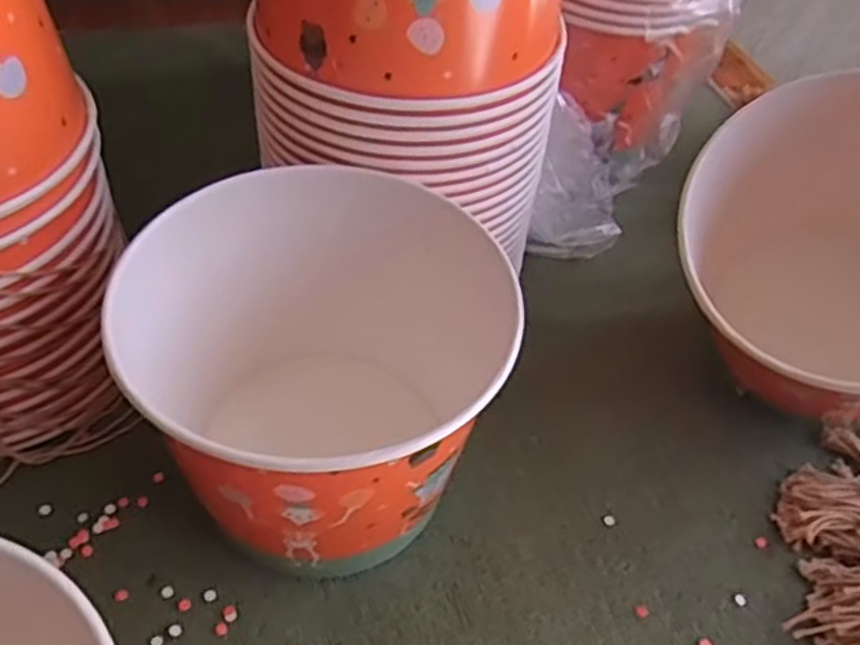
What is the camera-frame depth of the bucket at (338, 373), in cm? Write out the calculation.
Edge pixels: (103, 345), (522, 345)
Physical size parallel to the image plane ≈ 20.2 cm
Size in pixels = 522 - 103 = 419 px
Focal length ≈ 800 px
Distance = focal length · physical size / size in pixels = 800 · 20.2 / 419 = 38.6 cm
